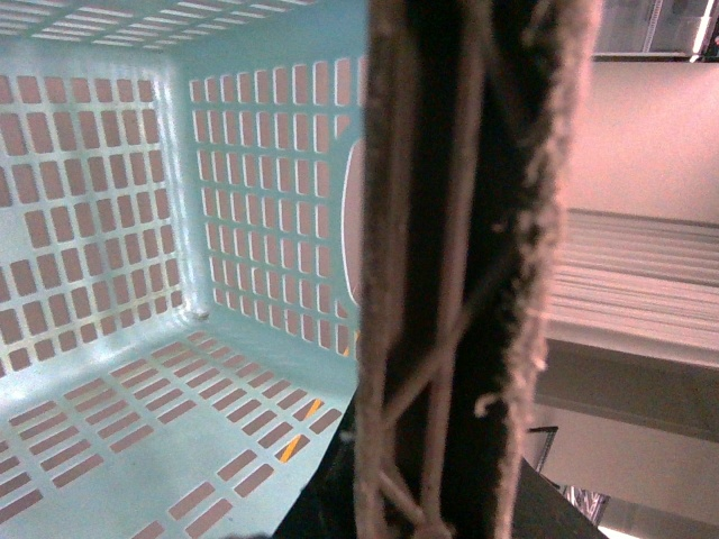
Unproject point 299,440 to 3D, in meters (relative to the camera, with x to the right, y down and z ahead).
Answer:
(-0.035, 0.097, 0.262)

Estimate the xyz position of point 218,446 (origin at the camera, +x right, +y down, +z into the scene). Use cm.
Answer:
(-8.2, 9.9, 26.0)

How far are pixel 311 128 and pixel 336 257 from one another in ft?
0.253

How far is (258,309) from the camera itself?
333 mm

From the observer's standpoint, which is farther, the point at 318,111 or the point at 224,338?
the point at 224,338

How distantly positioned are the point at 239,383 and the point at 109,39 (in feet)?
0.735

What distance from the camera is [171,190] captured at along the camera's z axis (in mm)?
323

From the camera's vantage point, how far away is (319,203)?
0.270 meters

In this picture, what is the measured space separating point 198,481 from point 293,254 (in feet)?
0.472

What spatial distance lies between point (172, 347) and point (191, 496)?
5.22 inches

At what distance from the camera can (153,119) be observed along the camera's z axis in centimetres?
29.9

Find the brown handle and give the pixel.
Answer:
(461,271)

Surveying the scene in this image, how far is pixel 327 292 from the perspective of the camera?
291 mm

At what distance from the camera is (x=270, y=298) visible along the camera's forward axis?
323 millimetres

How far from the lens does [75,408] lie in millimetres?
280

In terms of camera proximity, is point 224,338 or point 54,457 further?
point 224,338

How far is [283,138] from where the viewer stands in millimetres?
270
